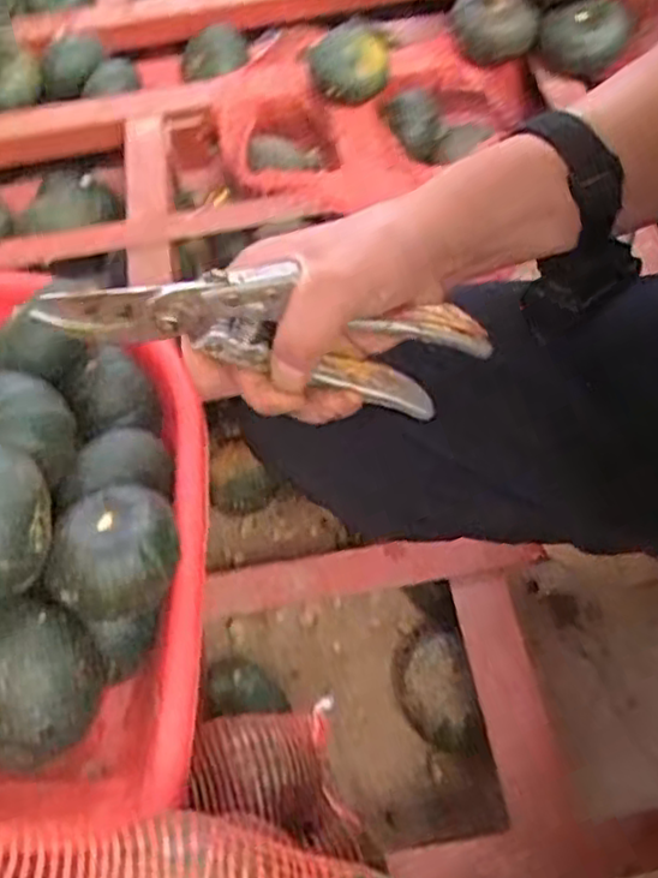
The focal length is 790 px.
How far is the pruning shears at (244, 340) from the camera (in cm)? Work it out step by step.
Edges: (28, 305), (432, 402)
True span across the view ≈ 18.7 cm
Apparent span = √((432 - 28)² + (402 - 305)²) = 415 px
Depth = focal length · true span / apparent span = 790 · 18.7 / 415 = 35.6 cm
